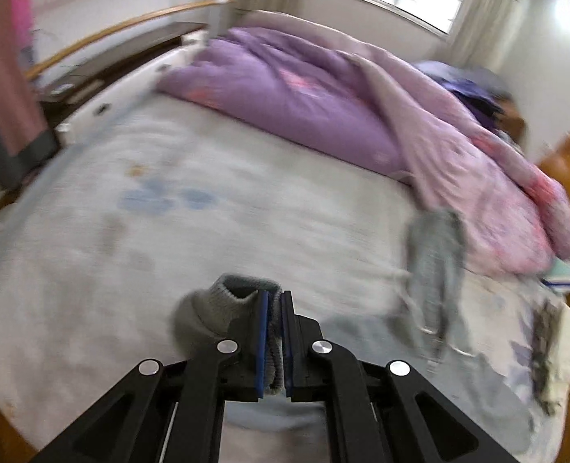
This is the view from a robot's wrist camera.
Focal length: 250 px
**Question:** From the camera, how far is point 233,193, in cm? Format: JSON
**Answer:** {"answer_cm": 45.7}

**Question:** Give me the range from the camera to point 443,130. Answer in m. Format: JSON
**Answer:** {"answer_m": 0.539}

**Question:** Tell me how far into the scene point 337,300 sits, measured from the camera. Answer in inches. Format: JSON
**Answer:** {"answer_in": 15.4}

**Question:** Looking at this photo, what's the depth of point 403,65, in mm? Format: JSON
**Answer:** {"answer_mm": 809}

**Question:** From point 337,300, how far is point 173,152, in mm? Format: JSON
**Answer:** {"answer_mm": 435}

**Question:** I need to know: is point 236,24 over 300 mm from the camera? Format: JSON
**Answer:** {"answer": true}

